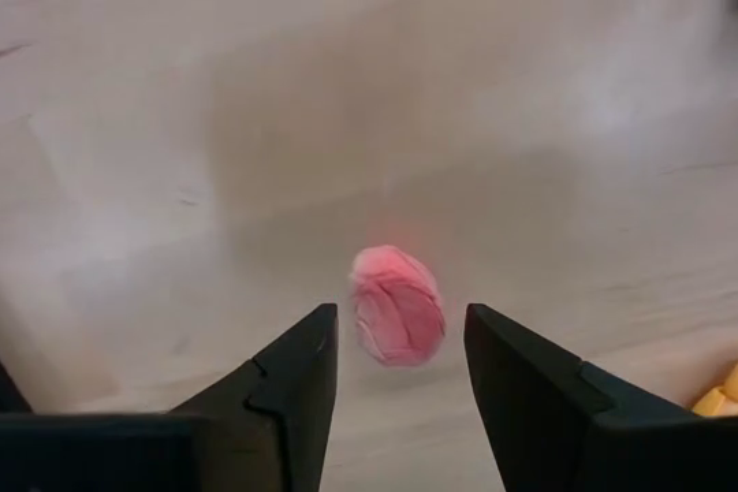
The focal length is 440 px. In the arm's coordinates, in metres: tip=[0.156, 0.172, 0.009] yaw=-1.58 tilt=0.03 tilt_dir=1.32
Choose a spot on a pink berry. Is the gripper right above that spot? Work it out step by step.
Pink berry: pixel (397, 304)
Spot straight below the gripper: (409, 321)
Error right in the image ≈ -0.003 m
Error up in the image ≈ 0.005 m
Image right, in the arm's axes = (cos(yaw), sin(yaw)) = (cos(-1.58), sin(-1.58)) = (-0.009, -1.000)
Image up, in the arm's axes = (-sin(yaw), cos(yaw)) = (1.000, -0.009)
Move = error right × image right + error up × image up = -0.003 × (-0.009, -1.000) + 0.005 × (1.000, -0.009) = (0.005, 0.003) m
Target = tip + move = (0.156, 0.172) + (0.005, 0.003) = (0.161, 0.175) m
Distance to move = √(0.005² + 0.003²) = 0.006 m
Lined up (within 0.02 m)? 0.006 < 0.02, so yes
